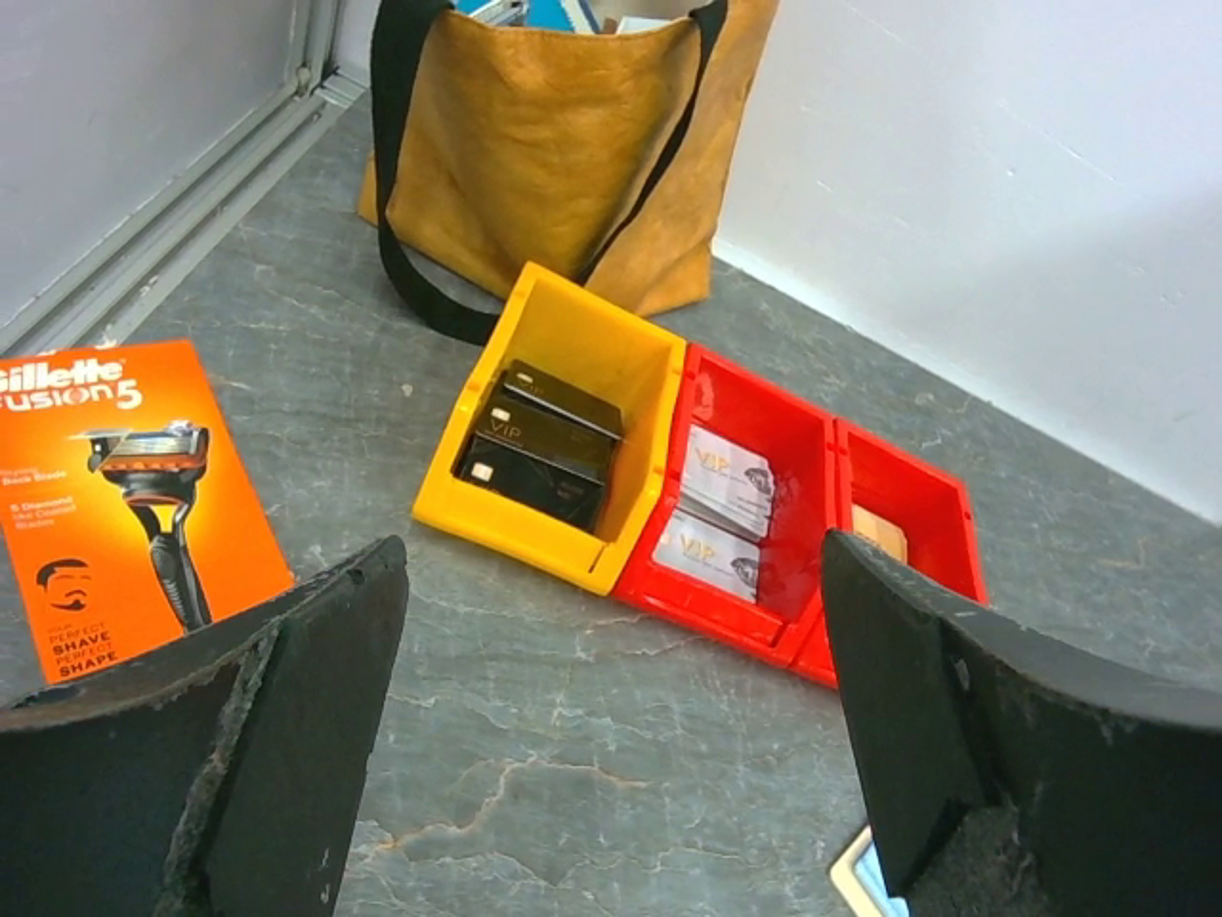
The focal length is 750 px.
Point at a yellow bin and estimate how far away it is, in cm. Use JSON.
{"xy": [558, 325], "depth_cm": 49.9}
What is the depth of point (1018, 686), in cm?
7.8
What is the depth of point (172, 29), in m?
0.446
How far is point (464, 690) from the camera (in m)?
0.387
